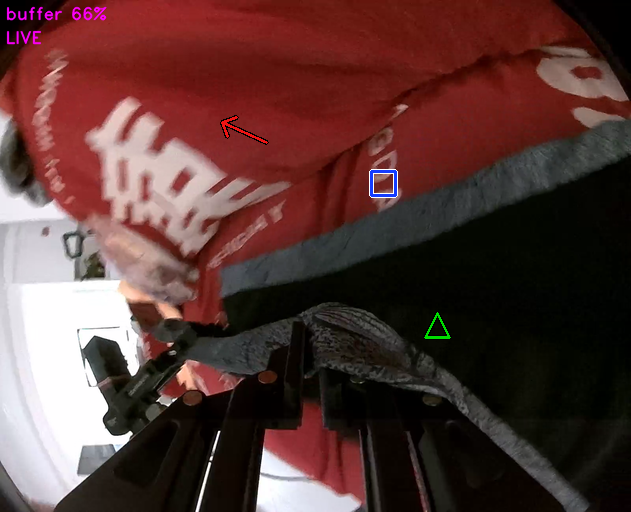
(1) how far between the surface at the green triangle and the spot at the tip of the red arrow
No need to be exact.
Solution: 25 centimetres
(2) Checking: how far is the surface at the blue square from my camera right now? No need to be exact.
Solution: 21 centimetres
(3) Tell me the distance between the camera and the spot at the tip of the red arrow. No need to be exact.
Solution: 20 centimetres
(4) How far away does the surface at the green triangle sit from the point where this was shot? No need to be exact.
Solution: 13 centimetres
